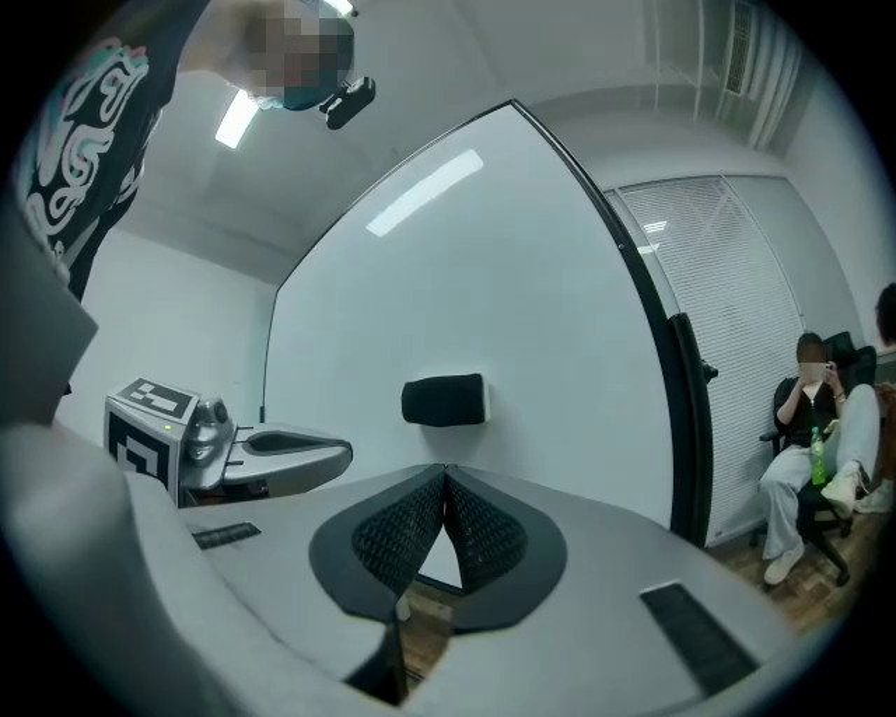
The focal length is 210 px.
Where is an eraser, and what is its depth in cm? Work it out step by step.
Location: (445, 399)
Opposite edges: (442, 375), (447, 425)
Size in pixels = √((447 − 442)² + (425 − 375)²) = 50 px
True size ≈ 5.3 cm
Depth = focal length × true size / size in pixels = 210 × 5.3 / 50 = 22.3 cm
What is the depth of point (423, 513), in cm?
8.2
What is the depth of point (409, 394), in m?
0.246
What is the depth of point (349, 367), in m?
0.379
